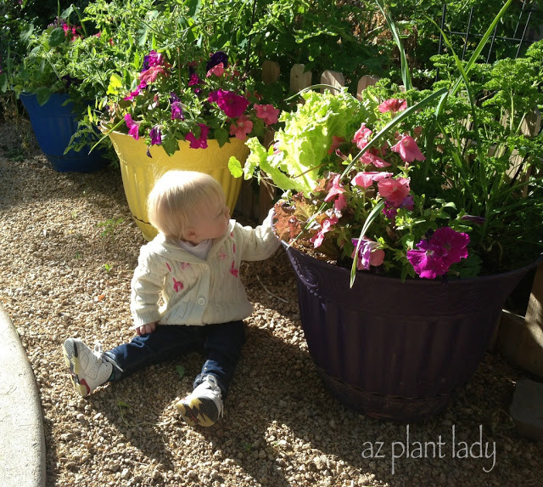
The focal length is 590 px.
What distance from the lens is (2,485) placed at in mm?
1789

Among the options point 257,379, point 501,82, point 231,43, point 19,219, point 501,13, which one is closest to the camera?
point 501,13

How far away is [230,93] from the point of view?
2.56 m

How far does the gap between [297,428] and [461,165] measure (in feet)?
3.44

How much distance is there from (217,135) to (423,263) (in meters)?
1.43

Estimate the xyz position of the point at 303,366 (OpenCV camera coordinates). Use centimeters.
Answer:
(13, 50, 237)

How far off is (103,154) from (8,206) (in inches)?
27.1

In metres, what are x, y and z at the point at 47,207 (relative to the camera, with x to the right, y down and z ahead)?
(-1.39, -0.22, 3.65)

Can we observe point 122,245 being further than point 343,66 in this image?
Yes

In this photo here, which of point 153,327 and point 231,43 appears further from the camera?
point 231,43

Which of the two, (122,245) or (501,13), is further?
(122,245)

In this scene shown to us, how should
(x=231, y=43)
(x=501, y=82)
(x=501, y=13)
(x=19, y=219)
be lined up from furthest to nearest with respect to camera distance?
(x=19, y=219) > (x=231, y=43) > (x=501, y=82) > (x=501, y=13)

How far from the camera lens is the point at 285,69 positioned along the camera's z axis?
3049 millimetres

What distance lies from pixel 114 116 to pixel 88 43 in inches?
32.4

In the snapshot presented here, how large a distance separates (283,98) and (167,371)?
1.40 meters

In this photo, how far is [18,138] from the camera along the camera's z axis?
4801mm

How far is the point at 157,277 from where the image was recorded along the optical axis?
2312mm

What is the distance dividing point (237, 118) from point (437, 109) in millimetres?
1219

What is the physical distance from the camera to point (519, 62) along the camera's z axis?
5.55ft

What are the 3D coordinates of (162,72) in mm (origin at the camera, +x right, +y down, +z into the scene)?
(-494, -772, 2660)

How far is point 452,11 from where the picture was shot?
121 inches

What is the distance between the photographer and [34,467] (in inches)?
72.7

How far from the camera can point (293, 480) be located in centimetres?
187
